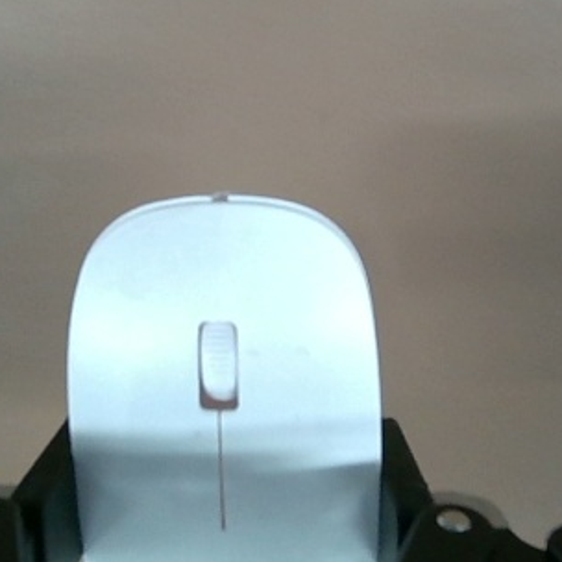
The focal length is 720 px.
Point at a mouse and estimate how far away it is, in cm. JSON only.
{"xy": [224, 392], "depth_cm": 12.6}
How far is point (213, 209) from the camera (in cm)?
12.7
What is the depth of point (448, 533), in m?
0.110
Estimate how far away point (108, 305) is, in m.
0.128
